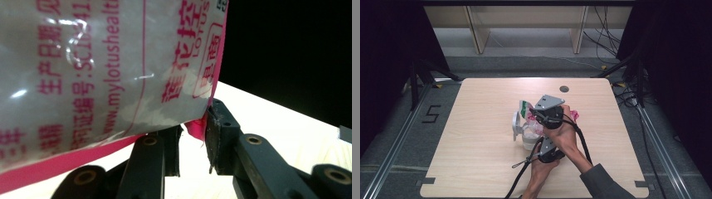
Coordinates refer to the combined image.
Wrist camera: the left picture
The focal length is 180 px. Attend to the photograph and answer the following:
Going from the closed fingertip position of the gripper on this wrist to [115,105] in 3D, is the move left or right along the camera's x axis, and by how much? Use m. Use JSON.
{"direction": "left", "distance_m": 0.029}

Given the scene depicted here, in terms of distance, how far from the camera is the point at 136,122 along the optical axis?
66mm

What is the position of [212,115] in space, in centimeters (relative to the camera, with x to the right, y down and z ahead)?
(1.8, 0.8, 8.6)

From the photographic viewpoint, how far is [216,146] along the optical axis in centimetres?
7.9

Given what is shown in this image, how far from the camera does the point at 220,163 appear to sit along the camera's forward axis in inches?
3.10

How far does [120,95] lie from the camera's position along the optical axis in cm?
5.6

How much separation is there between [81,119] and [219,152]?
5.5cm

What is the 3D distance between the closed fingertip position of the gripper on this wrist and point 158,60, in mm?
59

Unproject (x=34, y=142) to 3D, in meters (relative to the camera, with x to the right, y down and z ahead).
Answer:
(-0.038, 0.012, 0.048)

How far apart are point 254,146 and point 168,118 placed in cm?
3.6

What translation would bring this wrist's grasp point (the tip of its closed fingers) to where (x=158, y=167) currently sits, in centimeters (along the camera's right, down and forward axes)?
(-1.6, 1.5, -5.5)

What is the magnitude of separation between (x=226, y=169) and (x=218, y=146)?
0.012 meters

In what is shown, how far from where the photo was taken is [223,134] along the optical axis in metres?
0.075

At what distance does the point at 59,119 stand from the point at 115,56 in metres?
0.023

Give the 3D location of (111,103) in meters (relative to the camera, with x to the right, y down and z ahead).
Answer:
(-0.020, 0.002, 0.055)

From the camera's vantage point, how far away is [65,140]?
0.176 ft

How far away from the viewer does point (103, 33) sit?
0.047m

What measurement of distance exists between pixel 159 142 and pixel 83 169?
28mm

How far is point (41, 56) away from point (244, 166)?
7.1cm

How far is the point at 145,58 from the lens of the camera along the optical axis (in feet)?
0.183

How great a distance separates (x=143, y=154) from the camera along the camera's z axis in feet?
0.209
